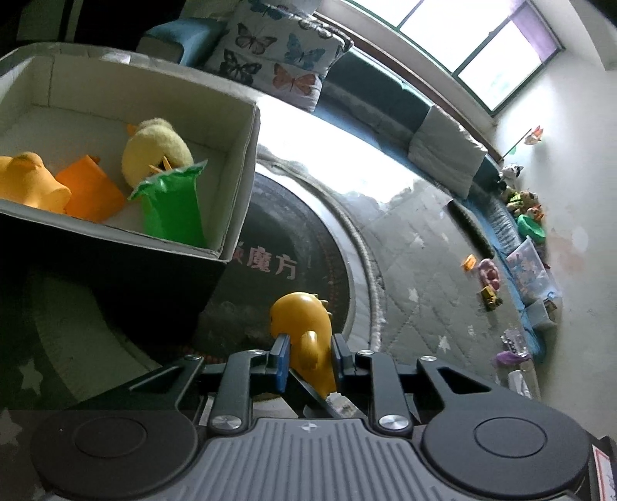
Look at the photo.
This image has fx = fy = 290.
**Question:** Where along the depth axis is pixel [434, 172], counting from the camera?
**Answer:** 172.0 centimetres from the camera.

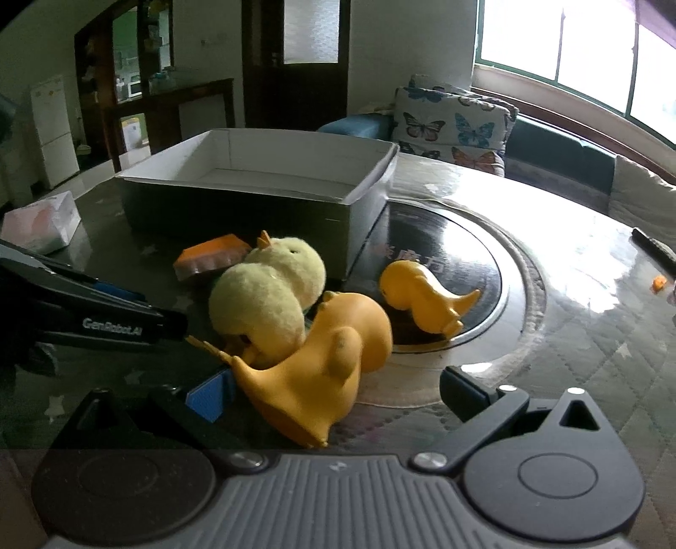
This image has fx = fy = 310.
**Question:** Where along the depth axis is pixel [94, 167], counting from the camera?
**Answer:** 288.6 centimetres from the camera.

